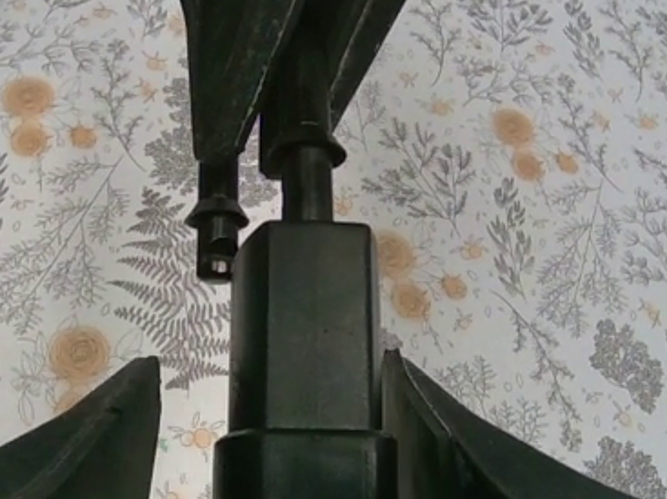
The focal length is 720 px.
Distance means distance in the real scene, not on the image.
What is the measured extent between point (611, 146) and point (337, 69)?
23.17 inches

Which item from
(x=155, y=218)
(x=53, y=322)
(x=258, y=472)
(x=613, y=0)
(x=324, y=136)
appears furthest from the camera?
(x=613, y=0)

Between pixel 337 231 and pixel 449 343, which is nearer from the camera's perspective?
pixel 337 231

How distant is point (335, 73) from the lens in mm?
128

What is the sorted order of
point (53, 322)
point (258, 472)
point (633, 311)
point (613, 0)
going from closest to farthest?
point (258, 472) < point (53, 322) < point (633, 311) < point (613, 0)

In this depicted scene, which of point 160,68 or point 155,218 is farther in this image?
point 160,68

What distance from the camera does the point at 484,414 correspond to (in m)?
0.507

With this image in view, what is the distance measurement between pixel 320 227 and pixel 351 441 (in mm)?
31

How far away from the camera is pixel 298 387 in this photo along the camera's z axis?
0.097 metres

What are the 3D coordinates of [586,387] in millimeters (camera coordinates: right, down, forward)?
(186, 102, 537)

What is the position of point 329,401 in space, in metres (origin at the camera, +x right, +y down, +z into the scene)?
(-0.001, 0.021, 0.097)

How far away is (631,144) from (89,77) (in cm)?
47.5

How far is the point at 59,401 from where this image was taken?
0.440m

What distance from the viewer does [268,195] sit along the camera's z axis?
0.549m

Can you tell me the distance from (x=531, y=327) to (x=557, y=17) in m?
0.342

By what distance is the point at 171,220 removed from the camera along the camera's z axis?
20.47 inches

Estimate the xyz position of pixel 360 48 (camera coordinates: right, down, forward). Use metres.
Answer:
(0.005, -0.035, 0.128)

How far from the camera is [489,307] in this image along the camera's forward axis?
55.0 cm

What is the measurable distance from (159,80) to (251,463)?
526mm

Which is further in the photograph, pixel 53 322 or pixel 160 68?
pixel 160 68

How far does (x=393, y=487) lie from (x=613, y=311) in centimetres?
52.4

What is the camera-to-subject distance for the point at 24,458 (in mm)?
87

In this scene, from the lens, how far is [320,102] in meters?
0.122
